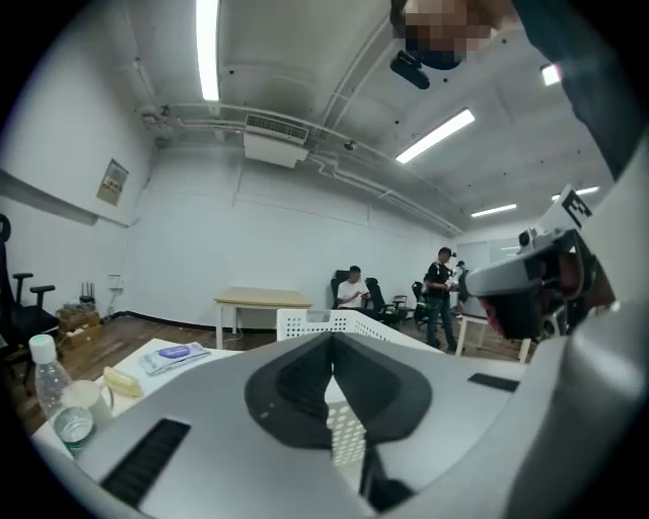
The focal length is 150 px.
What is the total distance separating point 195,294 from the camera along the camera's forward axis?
190.4 centimetres

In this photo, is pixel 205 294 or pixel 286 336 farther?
pixel 205 294

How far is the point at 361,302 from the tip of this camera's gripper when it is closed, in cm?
262.5

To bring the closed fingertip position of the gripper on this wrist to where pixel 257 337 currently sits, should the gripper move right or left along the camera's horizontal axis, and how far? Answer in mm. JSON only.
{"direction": "left", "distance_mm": 1096}

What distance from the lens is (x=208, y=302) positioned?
1983 mm

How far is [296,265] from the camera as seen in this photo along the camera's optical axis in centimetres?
259.4

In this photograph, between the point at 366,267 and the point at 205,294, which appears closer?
the point at 205,294

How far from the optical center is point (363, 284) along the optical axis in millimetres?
2693

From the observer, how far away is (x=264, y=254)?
2.385m

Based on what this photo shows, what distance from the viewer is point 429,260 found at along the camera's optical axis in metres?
4.114

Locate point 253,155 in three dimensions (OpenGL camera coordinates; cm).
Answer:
(-123.5, 171.1, -209.9)

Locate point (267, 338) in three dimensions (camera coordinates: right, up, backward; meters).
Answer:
(-0.932, -1.216, -2.113)

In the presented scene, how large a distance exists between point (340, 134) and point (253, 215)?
1.820m

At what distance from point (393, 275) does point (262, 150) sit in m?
3.632

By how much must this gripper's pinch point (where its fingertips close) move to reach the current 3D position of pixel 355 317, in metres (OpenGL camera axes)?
(0.082, -0.139, -0.368)

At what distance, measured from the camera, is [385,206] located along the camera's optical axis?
3519 mm

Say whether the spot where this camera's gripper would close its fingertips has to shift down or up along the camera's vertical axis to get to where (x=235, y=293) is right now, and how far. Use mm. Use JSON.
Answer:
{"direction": "down", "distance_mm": 362}

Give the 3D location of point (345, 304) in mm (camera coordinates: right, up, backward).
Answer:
(278, -733, -2392)

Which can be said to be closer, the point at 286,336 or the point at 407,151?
the point at 286,336

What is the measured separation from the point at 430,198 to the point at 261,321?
5359 millimetres

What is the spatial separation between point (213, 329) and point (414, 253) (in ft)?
15.434

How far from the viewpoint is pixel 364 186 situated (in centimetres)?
272.1

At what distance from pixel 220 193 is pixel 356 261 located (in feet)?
9.108

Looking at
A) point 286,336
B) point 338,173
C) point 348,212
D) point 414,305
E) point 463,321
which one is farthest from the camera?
point 414,305

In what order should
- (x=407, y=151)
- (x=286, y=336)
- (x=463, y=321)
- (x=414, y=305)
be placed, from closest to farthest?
(x=286, y=336) → (x=463, y=321) → (x=407, y=151) → (x=414, y=305)

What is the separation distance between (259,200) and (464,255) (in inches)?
242.93

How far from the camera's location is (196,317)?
1879 millimetres
